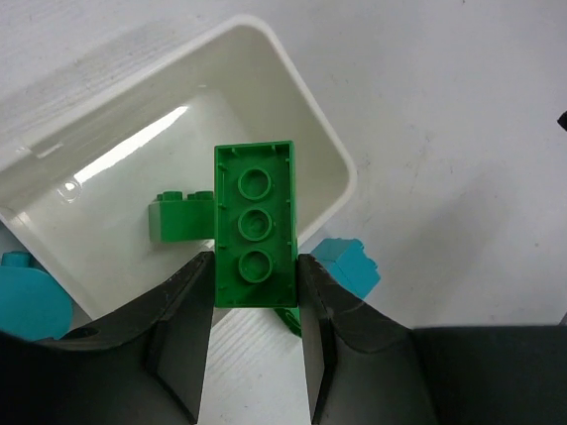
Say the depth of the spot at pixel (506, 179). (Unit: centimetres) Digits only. 34.6
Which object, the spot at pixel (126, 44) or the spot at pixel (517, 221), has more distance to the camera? spot at pixel (517, 221)
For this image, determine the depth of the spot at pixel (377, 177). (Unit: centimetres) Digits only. 27.8
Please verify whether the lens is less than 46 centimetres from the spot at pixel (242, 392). Yes.
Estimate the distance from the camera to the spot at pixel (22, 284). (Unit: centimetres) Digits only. 14.7
